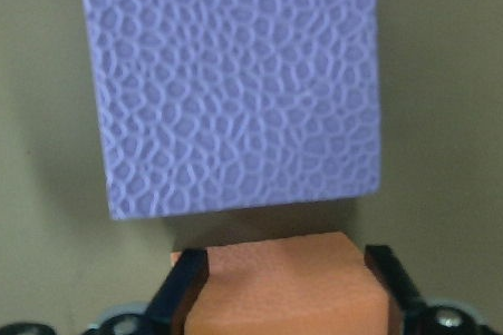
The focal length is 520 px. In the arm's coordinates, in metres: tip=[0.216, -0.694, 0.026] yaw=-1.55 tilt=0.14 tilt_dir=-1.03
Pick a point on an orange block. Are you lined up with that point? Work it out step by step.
Orange block: at (287, 326)
Where the gripper would land: (285, 272)
Error right in the picture: about -0.005 m
Error up in the picture: about -0.002 m
Picture right, in the arm's axes = (cos(yaw), sin(yaw)) = (cos(-1.55), sin(-1.55)) = (0.021, -1.000)
Picture up, in the arm's axes = (-sin(yaw), cos(yaw)) = (1.000, 0.021)
Move = error right * picture right + error up * picture up = -0.005 * (0.021, -1.000) + (-0.002) * (1.000, 0.021) = (-0.002, 0.005) m
Target = tip + move = (0.216, -0.694) + (-0.002, 0.005) = (0.214, -0.689) m
Length of the move = sqrt((-0.002)^2 + 0.005^2) = 0.005 m
Lined up (within 0.02 m)? 0.005 < 0.02, so yes
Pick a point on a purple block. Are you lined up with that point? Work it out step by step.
Purple block: at (232, 30)
Where the gripper would land: (285, 272)
Error right in the picture: about -0.018 m
Error up in the picture: about 0.069 m
Picture right, in the arm's axes = (cos(yaw), sin(yaw)) = (cos(-1.55), sin(-1.55)) = (0.021, -1.000)
Picture up, in the arm's axes = (-sin(yaw), cos(yaw)) = (1.000, 0.021)
Move = error right * picture right + error up * picture up = -0.018 * (0.021, -1.000) + 0.069 * (1.000, 0.021) = (0.069, 0.019) m
Target = tip + move = (0.216, -0.694) + (0.069, 0.019) = (0.285, -0.675) m
Length of the move = sqrt(0.069^2 + 0.019^2) = 0.072 m
Lined up (within 0.02 m)? 0.072 >= 0.02, so no
